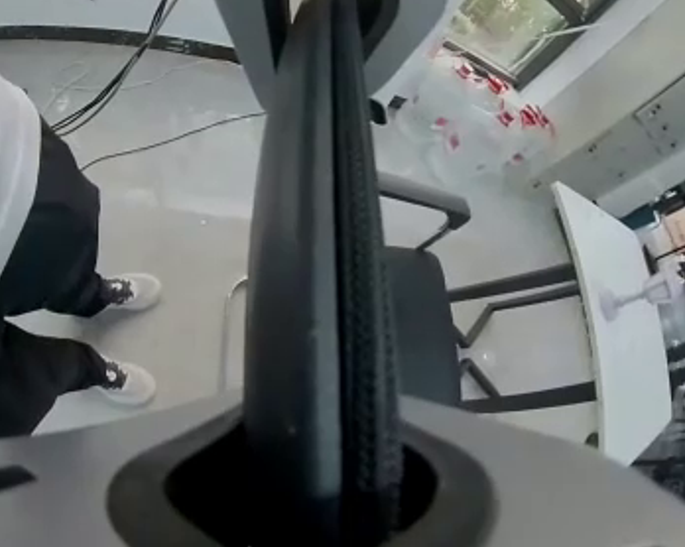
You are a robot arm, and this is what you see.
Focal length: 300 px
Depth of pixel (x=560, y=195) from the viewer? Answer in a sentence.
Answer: The estimated depth of pixel (x=560, y=195) from the camera is 0.65 m.
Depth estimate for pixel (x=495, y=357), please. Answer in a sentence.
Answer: The estimated depth of pixel (x=495, y=357) from the camera is 1.40 m.
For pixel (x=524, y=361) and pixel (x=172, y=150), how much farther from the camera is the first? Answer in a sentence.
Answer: The distance from the camera to pixel (x=524, y=361) exceeds that to pixel (x=172, y=150) by 0.46 m.
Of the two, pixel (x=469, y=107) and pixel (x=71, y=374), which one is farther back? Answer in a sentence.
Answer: Of the two, pixel (x=469, y=107) and pixel (x=71, y=374), the farther is pixel (x=469, y=107).
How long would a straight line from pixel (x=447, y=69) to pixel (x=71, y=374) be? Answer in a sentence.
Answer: The direct distance between pixel (x=447, y=69) and pixel (x=71, y=374) works out to 1.90 m.
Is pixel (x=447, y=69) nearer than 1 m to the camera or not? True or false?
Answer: false
